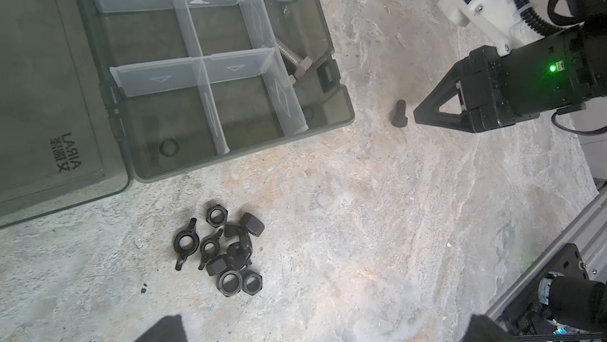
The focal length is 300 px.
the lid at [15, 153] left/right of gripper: left
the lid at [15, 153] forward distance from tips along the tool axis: 14.3 centimetres
